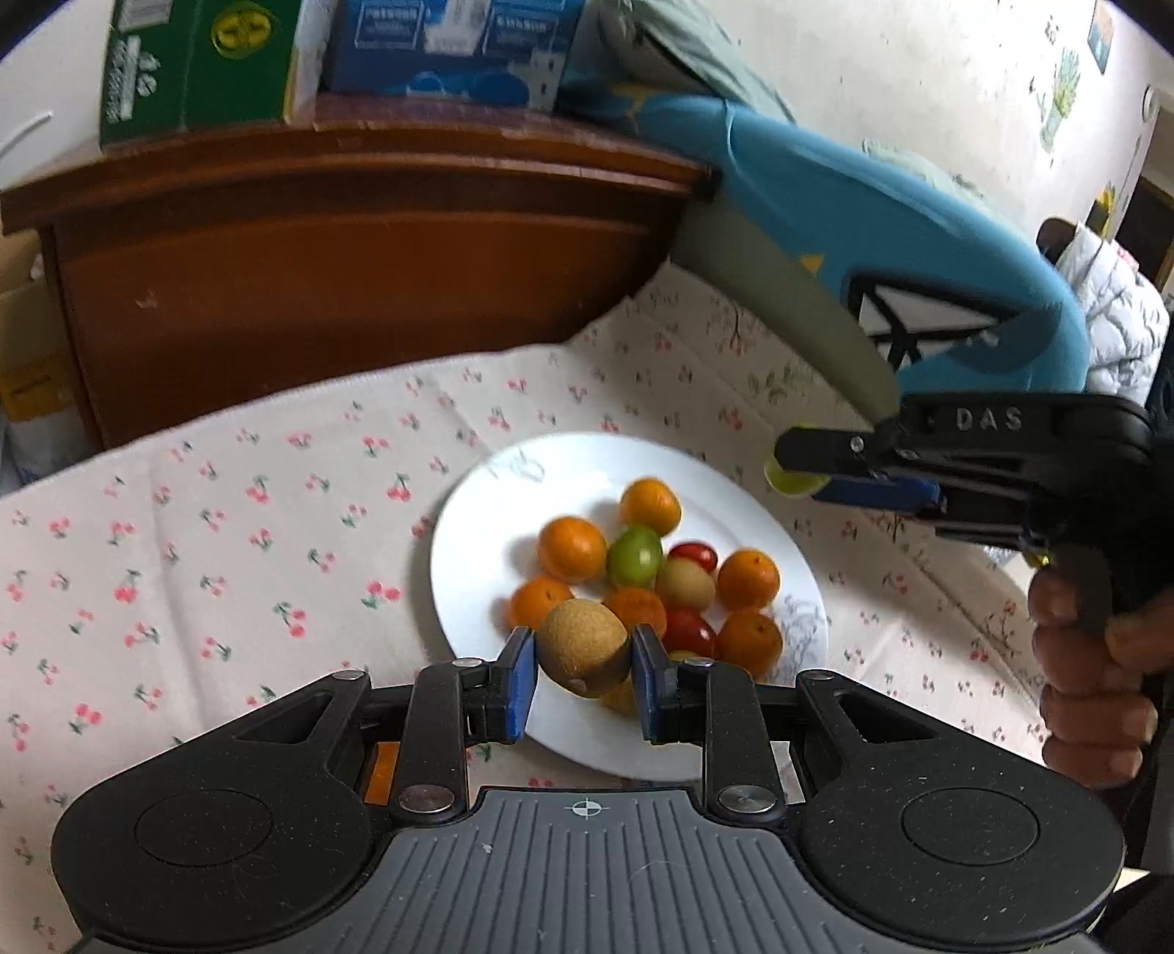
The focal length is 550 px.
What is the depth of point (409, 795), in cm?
6.1
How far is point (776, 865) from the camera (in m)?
0.046
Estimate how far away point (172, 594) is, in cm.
19.3
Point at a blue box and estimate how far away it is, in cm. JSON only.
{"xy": [478, 51], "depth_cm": 38.0}
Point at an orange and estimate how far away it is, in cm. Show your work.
Position in the image: (748, 577)
Edge pixels: (716, 580), (780, 578)
Size in pixels = sqrt((780 - 716)^2 + (580 - 578)^2) = 64 px
Real size: about 3.2 cm
Distance from the camera = focal length * real size / size in pixels = 550 * 3.2 / 64 = 27.5 cm
